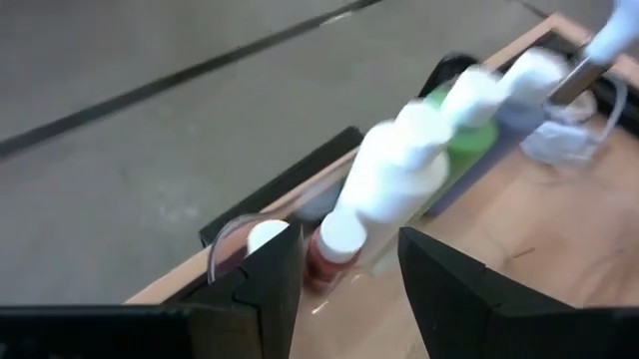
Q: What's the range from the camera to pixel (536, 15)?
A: Roughly 220.7 cm.
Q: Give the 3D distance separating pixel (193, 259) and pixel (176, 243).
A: ~93.5 cm
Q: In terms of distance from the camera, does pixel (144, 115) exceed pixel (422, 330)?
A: Yes
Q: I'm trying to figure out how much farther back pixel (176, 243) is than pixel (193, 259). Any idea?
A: About 83.6 cm.
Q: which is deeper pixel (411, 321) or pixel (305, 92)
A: Pixel (305, 92), I'd say.
